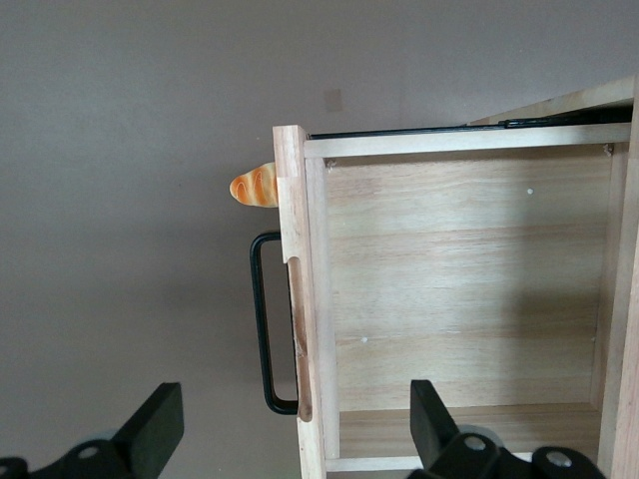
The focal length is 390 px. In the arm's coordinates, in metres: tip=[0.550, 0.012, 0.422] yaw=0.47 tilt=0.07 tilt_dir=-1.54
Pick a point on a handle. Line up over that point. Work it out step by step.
Handle: pixel (263, 319)
Spot straight below the gripper: (309, 284)
Offset right in the image ≈ -0.042 m
Offset up in the image ≈ -0.048 m
Image right, in the arm's axes = (cos(yaw), sin(yaw)) = (cos(0.47), sin(0.47)) = (0.892, 0.453)
Image up, in the arm's axes = (-sin(yaw), cos(yaw)) = (-0.453, 0.892)
Move = offset right × image right + offset up × image up = -0.042 × (0.892, 0.453) + (-0.048) × (-0.453, 0.892) = (-0.016, -0.062) m
Target = tip + move = (0.550, 0.012) + (-0.016, -0.062) = (0.534, -0.050) m
Distance to move = √((-0.016)² + (-0.062)²) = 0.064 m
Lined up to begin with (within 0.02 m)? 0.064 ≥ 0.02, so no
